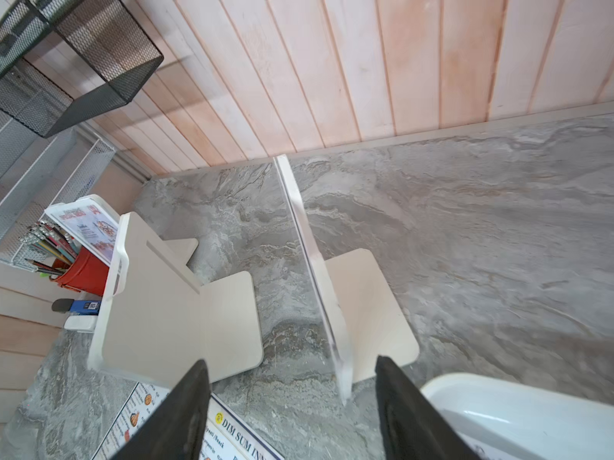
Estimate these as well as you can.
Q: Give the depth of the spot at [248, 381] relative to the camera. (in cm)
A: roughly 36.9 centimeters
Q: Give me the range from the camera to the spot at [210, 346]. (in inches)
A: roughly 15.9 inches
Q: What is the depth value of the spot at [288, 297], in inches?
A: roughly 16.0 inches
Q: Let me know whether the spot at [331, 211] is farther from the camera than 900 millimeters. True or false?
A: false
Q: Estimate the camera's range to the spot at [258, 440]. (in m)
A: roughly 0.326 meters
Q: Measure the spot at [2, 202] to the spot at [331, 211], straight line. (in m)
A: roughly 0.641 meters
